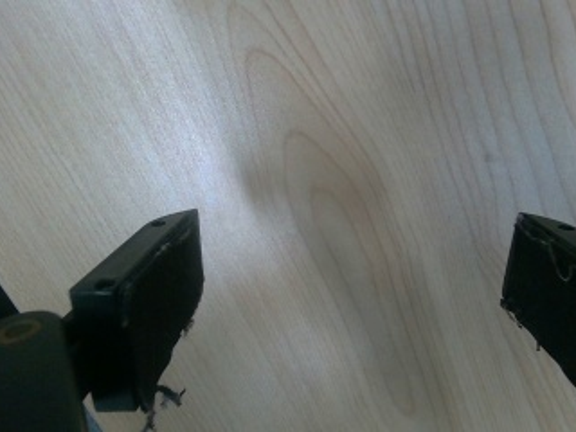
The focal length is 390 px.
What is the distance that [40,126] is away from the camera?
0.140 meters

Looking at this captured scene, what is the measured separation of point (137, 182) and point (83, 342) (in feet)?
0.281

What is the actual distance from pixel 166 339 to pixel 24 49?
11.4cm

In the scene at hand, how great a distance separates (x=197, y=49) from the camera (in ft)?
0.431

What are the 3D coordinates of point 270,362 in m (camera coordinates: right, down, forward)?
(-0.007, 0.059, 0.159)

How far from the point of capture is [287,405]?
16.3 cm

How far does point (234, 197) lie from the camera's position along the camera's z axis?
0.469ft

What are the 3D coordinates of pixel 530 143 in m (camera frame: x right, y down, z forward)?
(0.086, -0.026, 0.133)

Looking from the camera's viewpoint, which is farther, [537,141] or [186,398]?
[186,398]

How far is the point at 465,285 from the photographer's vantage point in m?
0.148

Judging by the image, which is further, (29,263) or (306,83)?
(29,263)

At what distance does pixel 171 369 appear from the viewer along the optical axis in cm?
16.1

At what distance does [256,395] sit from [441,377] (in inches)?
3.03

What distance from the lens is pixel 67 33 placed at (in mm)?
132

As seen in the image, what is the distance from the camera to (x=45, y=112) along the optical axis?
13.9 centimetres

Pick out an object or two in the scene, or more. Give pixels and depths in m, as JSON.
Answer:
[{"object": "table", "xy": [339, 135], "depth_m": 0.136}]

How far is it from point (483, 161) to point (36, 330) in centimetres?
13.6
